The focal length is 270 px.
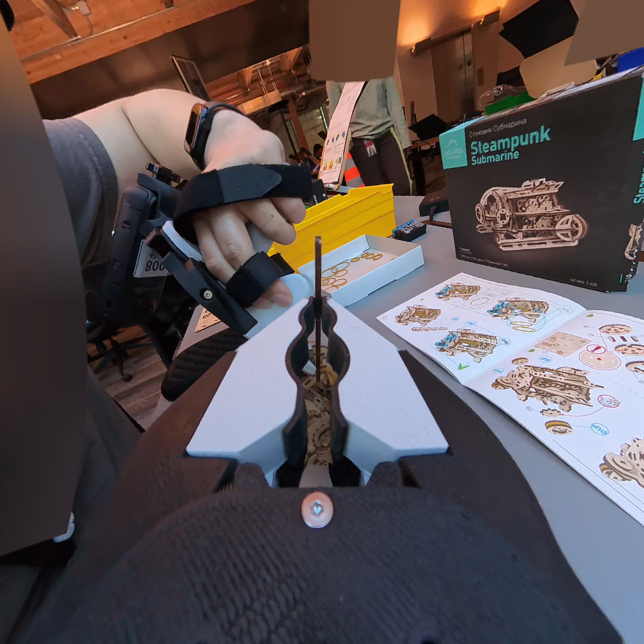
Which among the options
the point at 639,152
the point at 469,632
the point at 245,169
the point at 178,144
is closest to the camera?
the point at 469,632

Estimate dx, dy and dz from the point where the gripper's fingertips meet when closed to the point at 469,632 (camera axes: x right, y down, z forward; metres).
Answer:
(0.022, 0.056, -0.116)

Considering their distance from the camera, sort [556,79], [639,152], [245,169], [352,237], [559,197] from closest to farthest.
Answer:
[245,169] → [639,152] → [559,197] → [352,237] → [556,79]

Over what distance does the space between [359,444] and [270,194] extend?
164mm

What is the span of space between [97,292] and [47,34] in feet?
18.260

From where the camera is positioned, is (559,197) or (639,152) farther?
(559,197)

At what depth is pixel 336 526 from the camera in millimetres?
48

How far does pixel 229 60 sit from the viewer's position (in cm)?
397.6

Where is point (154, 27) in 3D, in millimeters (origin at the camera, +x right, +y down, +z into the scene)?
(-2169, -3808, 3492)

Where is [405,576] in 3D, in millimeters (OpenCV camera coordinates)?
(13, 40, 43)

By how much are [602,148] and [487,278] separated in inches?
6.31

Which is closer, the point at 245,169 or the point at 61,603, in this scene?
the point at 61,603

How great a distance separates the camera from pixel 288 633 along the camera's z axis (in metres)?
0.037

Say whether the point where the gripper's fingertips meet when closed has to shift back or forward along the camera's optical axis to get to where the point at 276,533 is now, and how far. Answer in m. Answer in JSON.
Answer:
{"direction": "back", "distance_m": 0.106}

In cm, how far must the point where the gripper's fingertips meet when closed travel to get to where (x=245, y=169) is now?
9.4

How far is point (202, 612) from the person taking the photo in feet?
0.129

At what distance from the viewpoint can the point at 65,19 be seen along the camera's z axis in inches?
125.81

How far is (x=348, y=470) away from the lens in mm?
203

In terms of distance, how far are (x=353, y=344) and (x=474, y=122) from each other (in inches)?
13.40

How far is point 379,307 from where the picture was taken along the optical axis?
1.265ft

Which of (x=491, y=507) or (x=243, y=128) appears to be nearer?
(x=491, y=507)

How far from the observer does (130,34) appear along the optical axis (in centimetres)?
346.4

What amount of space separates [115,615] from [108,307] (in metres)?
0.226

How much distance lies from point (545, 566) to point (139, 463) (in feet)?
0.268

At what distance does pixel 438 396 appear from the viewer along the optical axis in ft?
0.255

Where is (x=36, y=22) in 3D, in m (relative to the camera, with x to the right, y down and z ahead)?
(-3.355, -3.524, 3.177)

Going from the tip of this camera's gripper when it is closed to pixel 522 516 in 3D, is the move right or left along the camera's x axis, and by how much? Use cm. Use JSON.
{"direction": "right", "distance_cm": 4.1}
